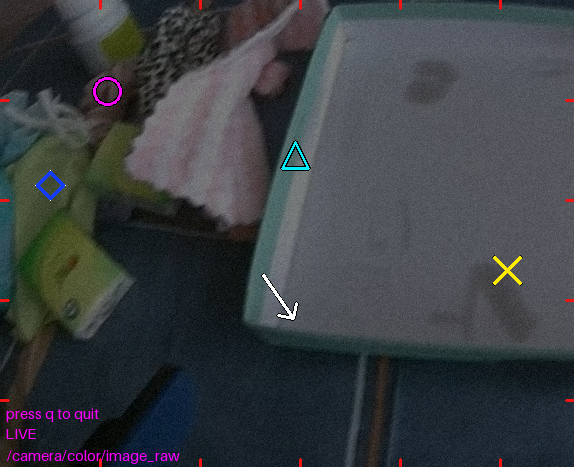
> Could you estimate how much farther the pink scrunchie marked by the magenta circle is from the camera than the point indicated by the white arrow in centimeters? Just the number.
10.0
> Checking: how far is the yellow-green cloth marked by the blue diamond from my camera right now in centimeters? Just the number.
28.0
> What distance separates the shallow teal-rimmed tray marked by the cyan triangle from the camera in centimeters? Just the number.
24.9
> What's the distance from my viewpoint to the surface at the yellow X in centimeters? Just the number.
20.1
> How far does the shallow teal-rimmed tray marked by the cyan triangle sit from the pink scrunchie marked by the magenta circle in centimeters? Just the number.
17.4
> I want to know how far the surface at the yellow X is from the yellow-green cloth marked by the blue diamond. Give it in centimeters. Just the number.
27.9
